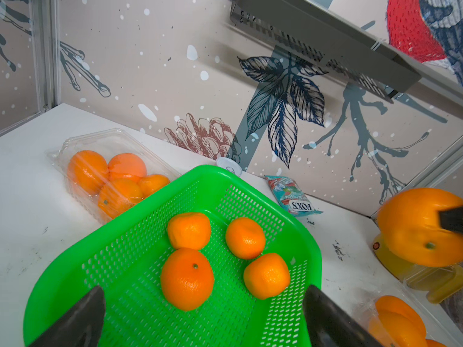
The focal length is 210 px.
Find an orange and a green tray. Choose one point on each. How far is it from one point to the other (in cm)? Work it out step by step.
Orange: at (186, 271), depth ≈ 27.5 cm
Green tray: at (239, 330), depth ≈ 30.3 cm
Gap across the image ≈ 12.0 cm
Depth gap = 30.3 - 27.5 = 2.8 cm
Straight-line distance = sqrt(gap across the image^2 + depth gap^2) = sqrt(12.0^2 + 2.8^2) = 12.3 cm
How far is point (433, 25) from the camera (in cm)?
49.8
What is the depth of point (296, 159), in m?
0.71
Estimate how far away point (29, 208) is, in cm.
32.6
